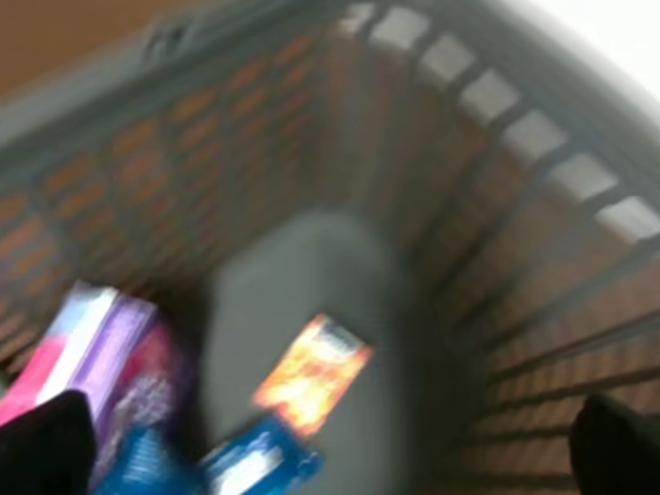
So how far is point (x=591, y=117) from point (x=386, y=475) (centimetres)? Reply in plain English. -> From point (x=591, y=117) to point (x=386, y=475) it is 29.3 centimetres.
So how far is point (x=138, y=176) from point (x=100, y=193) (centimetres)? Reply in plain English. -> From point (x=138, y=176) to point (x=100, y=193) it is 2.3 centimetres.
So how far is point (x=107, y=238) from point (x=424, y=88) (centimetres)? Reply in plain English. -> From point (x=107, y=238) to point (x=424, y=88) it is 20.9 centimetres.
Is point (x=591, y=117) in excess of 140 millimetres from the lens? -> yes
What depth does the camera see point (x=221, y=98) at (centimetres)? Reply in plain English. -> Along the camera's viewing axis, point (x=221, y=98) is 29.4 centimetres out.
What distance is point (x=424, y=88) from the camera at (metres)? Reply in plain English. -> The camera is separated from point (x=424, y=88) by 0.326 metres.
